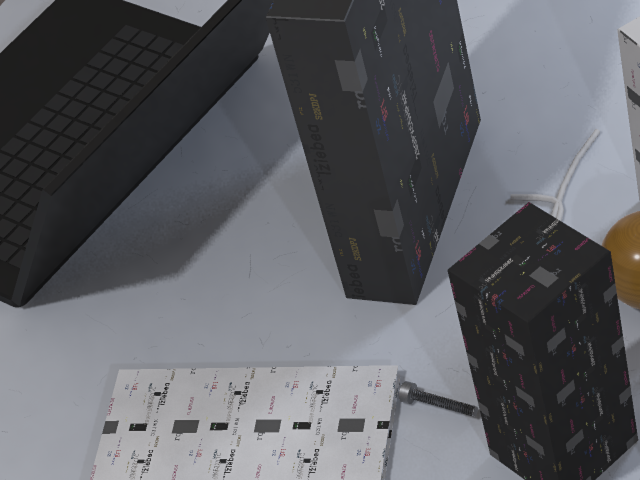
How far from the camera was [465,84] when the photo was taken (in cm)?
160.4

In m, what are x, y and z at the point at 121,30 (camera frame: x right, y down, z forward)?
(-0.172, -0.182, 1.802)

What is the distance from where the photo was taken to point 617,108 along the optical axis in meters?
1.633

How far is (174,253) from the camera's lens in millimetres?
1621

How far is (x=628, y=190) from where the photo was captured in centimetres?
157.0

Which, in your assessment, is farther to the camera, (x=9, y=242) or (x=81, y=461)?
(x=9, y=242)

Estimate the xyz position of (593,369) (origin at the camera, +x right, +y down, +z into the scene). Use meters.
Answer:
(0.174, 0.083, 1.325)

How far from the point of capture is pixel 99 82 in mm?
1760

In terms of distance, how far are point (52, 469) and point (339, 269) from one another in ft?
0.832

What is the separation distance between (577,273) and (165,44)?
61.7cm

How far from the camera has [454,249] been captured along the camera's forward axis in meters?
1.564

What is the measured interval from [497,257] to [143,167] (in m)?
0.450

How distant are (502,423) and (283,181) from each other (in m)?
0.357

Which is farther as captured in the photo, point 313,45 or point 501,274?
point 313,45

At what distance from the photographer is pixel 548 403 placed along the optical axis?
1307 millimetres

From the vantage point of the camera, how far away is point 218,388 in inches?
59.11

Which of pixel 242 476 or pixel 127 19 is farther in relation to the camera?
pixel 127 19

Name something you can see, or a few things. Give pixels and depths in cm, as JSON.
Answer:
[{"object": "laptop", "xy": [80, 95], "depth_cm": 175.4}]
